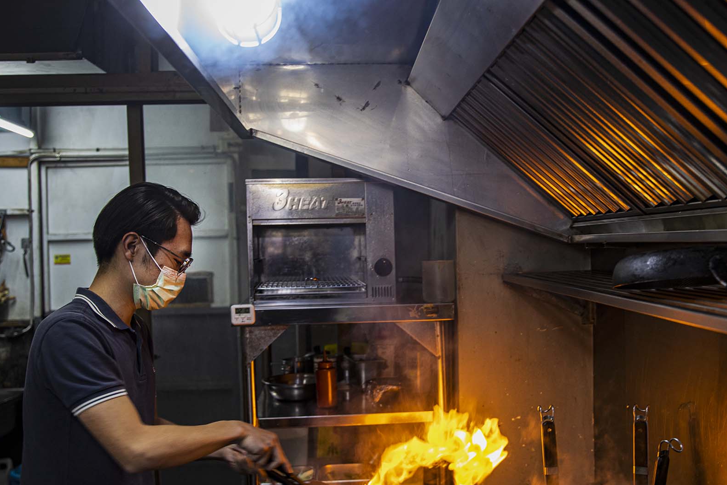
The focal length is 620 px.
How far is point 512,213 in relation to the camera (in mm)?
2457

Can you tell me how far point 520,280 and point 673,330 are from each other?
0.57 meters

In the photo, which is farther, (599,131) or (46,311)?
(46,311)

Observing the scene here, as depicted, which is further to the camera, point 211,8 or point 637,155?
point 211,8

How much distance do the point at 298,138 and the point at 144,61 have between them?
116cm

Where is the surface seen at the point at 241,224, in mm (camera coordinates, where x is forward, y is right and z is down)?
(4810, -930, -137)

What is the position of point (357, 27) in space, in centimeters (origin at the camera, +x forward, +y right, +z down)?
(233, -2, -79)

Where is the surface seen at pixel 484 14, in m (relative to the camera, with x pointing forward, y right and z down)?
(1.54, 0.30, -0.56)

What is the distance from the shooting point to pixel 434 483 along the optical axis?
9.79 feet

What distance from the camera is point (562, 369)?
2.67 m

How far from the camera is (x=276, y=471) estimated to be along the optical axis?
171cm

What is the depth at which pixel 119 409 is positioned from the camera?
148 cm

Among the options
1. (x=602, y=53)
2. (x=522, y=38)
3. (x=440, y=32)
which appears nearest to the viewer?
(x=602, y=53)

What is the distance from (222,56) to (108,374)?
1545mm

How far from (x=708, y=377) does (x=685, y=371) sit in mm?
141

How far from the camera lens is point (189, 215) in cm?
192

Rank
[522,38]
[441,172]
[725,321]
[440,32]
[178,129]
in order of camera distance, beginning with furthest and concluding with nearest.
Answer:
1. [178,129]
2. [441,172]
3. [440,32]
4. [522,38]
5. [725,321]

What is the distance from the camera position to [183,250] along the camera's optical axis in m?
1.88

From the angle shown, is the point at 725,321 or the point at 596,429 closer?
the point at 725,321

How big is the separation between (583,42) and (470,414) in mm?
1791

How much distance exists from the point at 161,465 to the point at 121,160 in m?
3.93

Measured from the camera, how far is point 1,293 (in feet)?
16.5

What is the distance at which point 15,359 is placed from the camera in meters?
5.00
